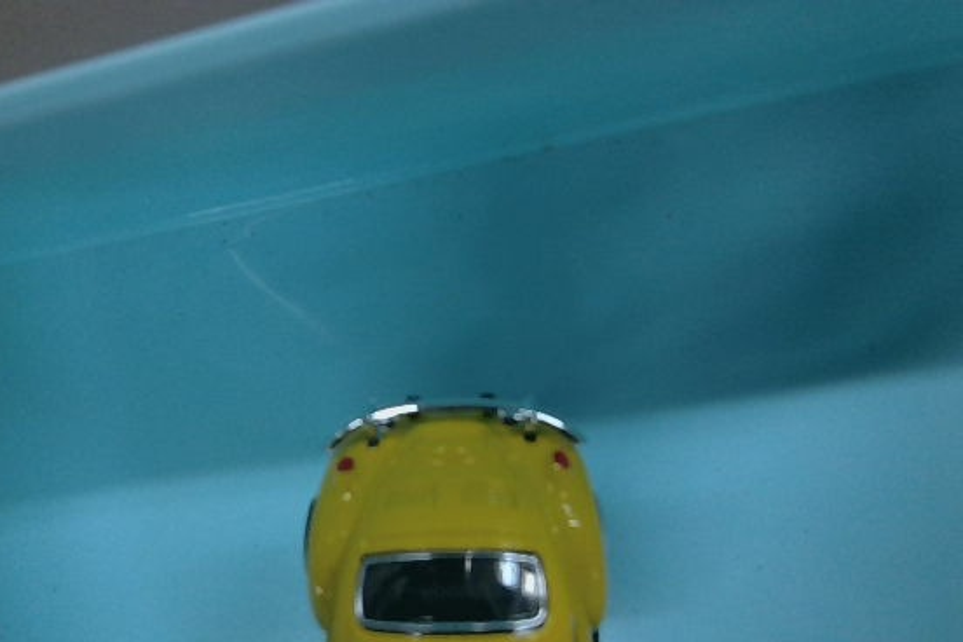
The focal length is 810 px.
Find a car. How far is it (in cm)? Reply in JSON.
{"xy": [457, 562], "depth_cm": 12.6}
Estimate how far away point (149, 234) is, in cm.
18.8
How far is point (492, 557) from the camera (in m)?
0.126
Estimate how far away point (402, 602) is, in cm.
12.6
